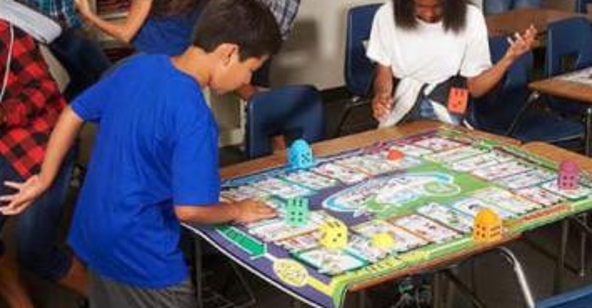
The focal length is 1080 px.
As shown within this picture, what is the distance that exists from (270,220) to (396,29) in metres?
1.34

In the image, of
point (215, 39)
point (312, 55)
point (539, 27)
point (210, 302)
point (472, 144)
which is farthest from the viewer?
point (312, 55)

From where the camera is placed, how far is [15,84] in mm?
3349

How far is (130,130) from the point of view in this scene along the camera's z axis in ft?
8.59

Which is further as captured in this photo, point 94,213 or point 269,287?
point 269,287

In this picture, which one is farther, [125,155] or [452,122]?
[452,122]

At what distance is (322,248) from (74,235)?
27.2 inches

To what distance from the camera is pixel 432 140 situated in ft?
11.5

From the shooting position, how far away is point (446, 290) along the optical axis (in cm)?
345

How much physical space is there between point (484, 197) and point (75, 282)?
1589 mm

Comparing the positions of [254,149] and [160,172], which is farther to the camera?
[254,149]

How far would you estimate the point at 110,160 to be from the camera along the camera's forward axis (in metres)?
2.68

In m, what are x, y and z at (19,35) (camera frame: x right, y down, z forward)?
(-0.86, -0.37, 3.34)

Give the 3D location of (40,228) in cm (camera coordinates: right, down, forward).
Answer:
(-83, 24, 350)

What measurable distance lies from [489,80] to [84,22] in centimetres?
218

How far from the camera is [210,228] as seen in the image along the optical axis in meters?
2.74

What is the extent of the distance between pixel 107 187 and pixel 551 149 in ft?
4.75

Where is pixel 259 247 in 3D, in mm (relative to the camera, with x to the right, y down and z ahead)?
(-89, 226, 2617)

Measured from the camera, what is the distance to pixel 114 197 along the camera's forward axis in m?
2.67

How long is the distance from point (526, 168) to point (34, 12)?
160cm

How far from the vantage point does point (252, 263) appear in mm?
2542

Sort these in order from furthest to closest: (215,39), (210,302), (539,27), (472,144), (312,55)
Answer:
(312,55) → (539,27) → (210,302) → (472,144) → (215,39)

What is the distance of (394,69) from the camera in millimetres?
3940
